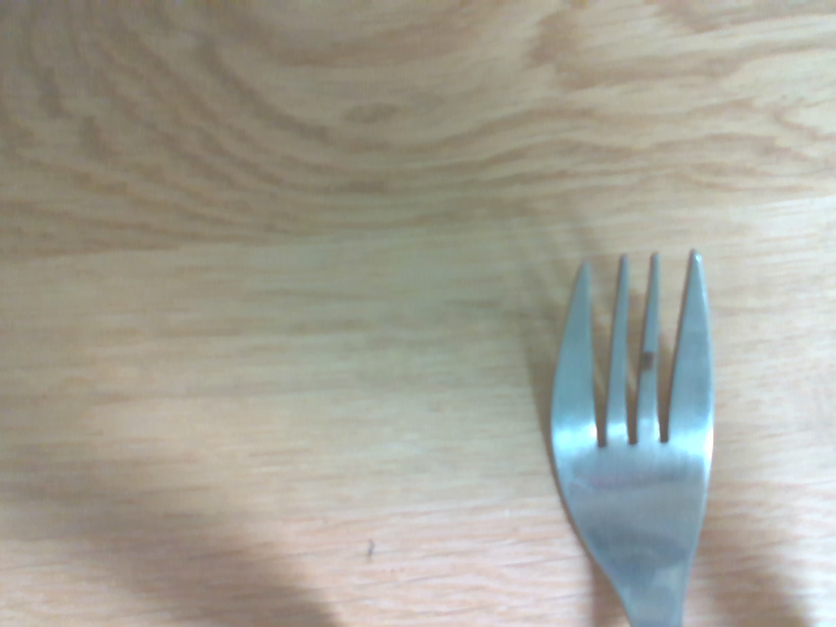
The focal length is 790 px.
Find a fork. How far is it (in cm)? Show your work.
Location: (634, 483)
Endpoints: (551, 438), (712, 438)
Size in pixels = 712 - 551 = 161 px
True size ≈ 2.8 cm
Distance from the camera = focal length × true size / size in pixels = 790 × 2.8 / 161 = 13.7 cm
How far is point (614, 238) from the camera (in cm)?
14.1
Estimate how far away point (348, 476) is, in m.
0.144
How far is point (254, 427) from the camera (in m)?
0.143
